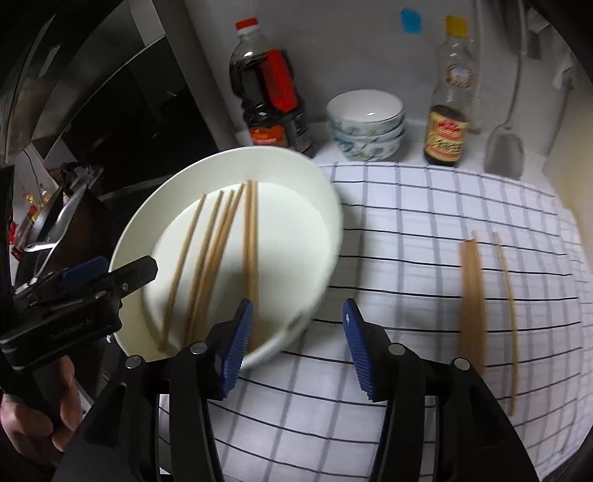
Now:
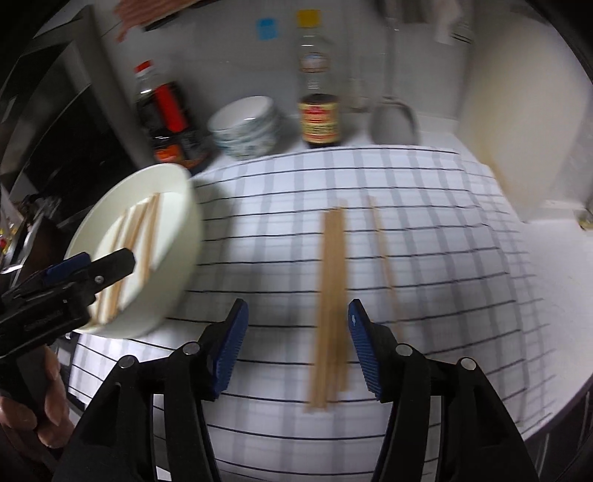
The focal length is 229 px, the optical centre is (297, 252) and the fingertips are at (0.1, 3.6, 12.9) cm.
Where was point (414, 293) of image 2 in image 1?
[526, 337]
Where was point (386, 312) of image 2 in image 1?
[508, 354]
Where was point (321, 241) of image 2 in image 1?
[460, 276]
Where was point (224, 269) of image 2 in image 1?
[360, 297]
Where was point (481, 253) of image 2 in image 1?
[567, 302]
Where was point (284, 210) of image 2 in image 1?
[419, 233]
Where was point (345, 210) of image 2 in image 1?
[477, 244]
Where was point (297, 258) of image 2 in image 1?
[439, 293]
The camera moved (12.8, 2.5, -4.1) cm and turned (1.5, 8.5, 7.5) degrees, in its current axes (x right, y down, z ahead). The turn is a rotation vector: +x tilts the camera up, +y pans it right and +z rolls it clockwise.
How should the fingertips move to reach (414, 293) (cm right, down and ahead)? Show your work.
Same point in image 1: (526, 337)
Lens distortion: too large to triangulate
Depth ≈ 22.8 cm
Right of the camera ≈ 13.0 cm
Down from the camera ≈ 4.5 cm
Offset = (right, down, depth) − fingertips = (13.0, 4.5, 22.8) − (0.1, 3.6, 12.9) = (12.9, 0.9, 9.9) cm
Between the fingers? no
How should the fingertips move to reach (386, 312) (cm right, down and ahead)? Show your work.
Same point in image 1: (508, 354)
Lens distortion: too large to triangulate
Depth ≈ 22.3 cm
Right of the camera ≈ 9.3 cm
Down from the camera ≈ 6.2 cm
Offset = (right, down, depth) − fingertips = (9.3, 6.2, 22.3) − (0.1, 3.6, 12.9) = (9.2, 2.6, 9.4) cm
Between the fingers? no
